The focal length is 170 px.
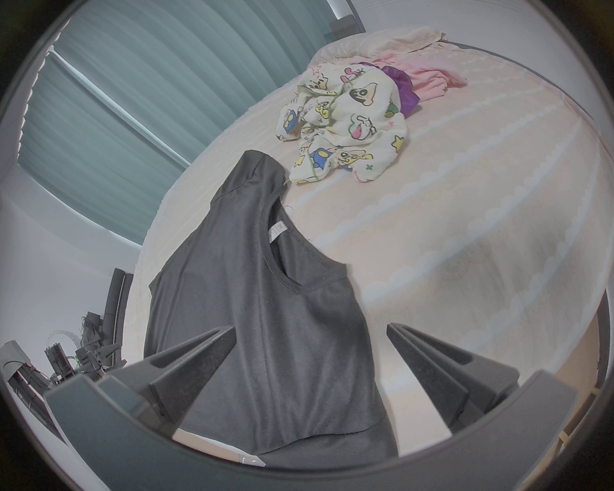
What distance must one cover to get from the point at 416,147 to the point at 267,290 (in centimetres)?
26.4

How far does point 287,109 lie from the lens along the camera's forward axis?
0.930 feet

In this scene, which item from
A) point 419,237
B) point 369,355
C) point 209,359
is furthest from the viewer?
point 419,237

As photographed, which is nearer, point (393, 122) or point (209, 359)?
point (209, 359)

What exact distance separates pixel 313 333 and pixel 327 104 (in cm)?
30.1

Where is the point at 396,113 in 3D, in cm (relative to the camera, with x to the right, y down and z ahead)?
(12.6, -18.6, 17.4)

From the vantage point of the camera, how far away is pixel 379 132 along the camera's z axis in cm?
16.8

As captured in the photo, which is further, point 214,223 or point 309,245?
point 214,223

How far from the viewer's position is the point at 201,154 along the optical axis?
0.908 m

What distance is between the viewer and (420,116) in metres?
0.190

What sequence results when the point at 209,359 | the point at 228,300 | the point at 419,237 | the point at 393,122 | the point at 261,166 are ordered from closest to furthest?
the point at 209,359
the point at 419,237
the point at 393,122
the point at 228,300
the point at 261,166

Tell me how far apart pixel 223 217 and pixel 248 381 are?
0.285 m

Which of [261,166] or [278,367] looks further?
[261,166]

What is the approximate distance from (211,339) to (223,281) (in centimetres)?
18.6

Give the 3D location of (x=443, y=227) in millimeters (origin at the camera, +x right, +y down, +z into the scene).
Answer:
(131, -18, 130)

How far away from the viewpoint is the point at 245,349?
16.9 cm

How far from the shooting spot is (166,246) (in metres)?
0.497

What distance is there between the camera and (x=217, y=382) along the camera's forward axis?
0.169 meters

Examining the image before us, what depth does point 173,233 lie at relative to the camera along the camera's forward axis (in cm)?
50.6

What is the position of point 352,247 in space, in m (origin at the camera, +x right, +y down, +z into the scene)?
(0.049, 0.002, 0.169)

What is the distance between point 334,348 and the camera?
0.130 meters

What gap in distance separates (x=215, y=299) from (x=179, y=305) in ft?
0.475
